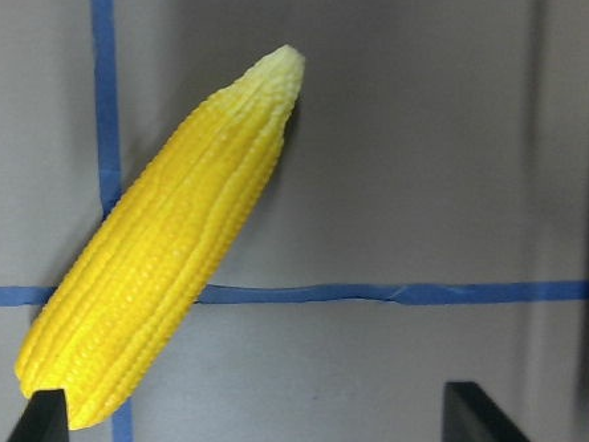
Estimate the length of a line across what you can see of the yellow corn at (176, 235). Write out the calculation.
Physical size ≈ 4.9 cm
Edges: (122, 197), (218, 264)
Size in the image = √((218 - 122)² + (264 - 197)²) = 117 px
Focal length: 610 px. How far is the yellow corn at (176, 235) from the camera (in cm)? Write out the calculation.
Distance = focal length × physical size / size in the image = 610 × 4.9 / 117 = 25.5 cm
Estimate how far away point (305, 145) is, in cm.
28.1
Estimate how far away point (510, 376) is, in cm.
30.5
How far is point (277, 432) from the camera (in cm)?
30.9
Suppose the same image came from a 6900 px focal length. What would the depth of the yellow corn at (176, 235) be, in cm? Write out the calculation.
Distance = focal length × physical size / size in the image = 6900 × 4.9 / 117 = 289.0 cm
